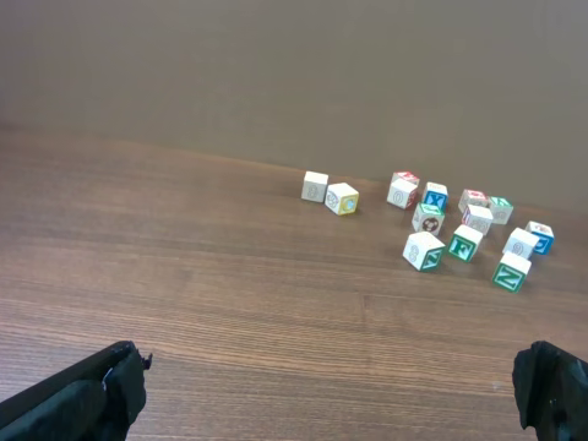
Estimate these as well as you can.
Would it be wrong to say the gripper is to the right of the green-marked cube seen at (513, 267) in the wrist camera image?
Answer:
yes
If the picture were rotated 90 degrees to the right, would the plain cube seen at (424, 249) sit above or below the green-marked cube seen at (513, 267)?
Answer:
above
